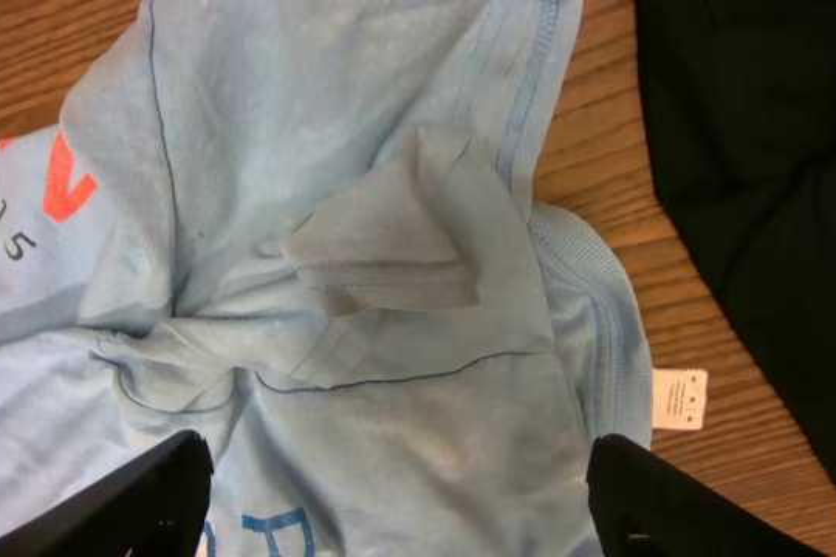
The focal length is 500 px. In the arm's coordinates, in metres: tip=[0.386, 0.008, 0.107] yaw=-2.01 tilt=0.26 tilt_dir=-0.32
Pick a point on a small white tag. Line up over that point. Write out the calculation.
Small white tag: at (678, 384)
Where the gripper would land: (407, 324)
Error right in the image ~ 0.112 m
Error up in the image ~ -0.027 m
Image right, in the arm's axes = (cos(yaw), sin(yaw)) = (cos(-2.01), sin(-2.01)) = (-0.425, -0.905)
Image up, in the arm's axes = (-sin(yaw), cos(yaw)) = (0.905, -0.425)
Move = error right * image right + error up * image up = 0.112 * (-0.425, -0.905) + (-0.027) * (0.905, -0.425) = (-0.072, -0.090) m
New position = tip + move = (0.386, 0.008) + (-0.072, -0.090) = (0.314, -0.082) m
Length of the move = sqrt((-0.072)**2 + (-0.090)**2) = 0.115 m
Lined up before the move (within 0.02 m)? 0.115 >= 0.02, so no
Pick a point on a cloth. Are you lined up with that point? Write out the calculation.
Cloth: at (253, 262)
Where the gripper would land: (407, 324)
Error right in the image ~ -0.059 m
Error up in the image ~ 0.023 m
Image right, in the arm's axes = (cos(yaw), sin(yaw)) = (cos(-2.01), sin(-2.01)) = (-0.425, -0.905)
Image up, in the arm's axes = (-sin(yaw), cos(yaw)) = (0.905, -0.425)
Move = error right * image right + error up * image up = -0.059 * (-0.425, -0.905) + 0.023 * (0.905, -0.425) = (0.046, 0.044) m
New position = tip + move = (0.386, 0.008) + (0.046, 0.044) = (0.432, 0.052) m
Length of the move = sqrt(0.046**2 + 0.044**2) = 0.064 m
Lined up (within 0.02 m)? 0.064 >= 0.02, so no
